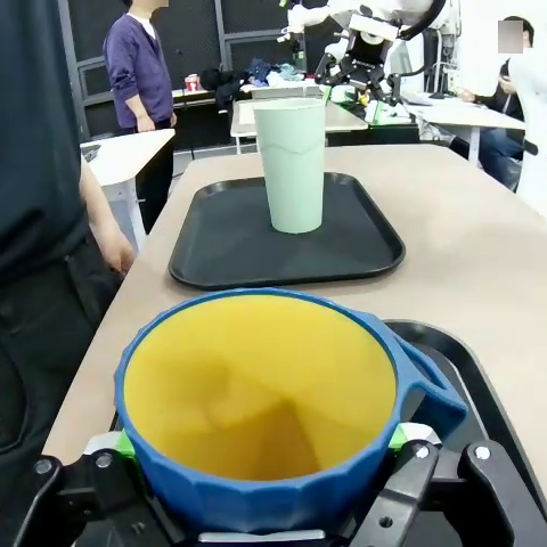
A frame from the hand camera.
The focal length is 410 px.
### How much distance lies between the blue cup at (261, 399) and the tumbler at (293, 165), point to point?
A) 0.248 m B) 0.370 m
B

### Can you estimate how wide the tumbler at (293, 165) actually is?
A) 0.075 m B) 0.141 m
A

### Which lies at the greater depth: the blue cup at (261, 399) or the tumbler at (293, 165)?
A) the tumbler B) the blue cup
A

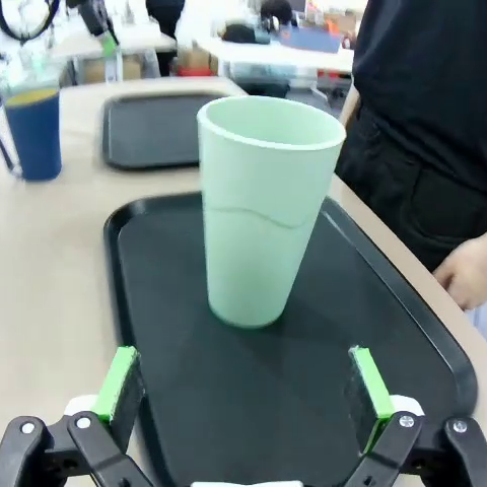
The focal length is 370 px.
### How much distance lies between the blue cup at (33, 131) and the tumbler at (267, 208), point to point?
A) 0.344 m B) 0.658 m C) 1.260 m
A

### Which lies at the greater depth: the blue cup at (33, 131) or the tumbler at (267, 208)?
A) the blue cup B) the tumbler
A

